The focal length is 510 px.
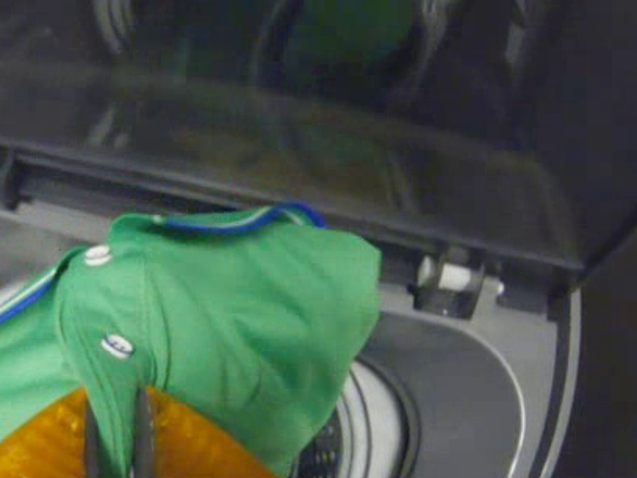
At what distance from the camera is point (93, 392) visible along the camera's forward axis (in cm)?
12.6

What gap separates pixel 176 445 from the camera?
12.0 cm

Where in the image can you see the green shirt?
(205,329)

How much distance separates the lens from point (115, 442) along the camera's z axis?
12.1 cm

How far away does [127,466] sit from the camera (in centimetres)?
11.6
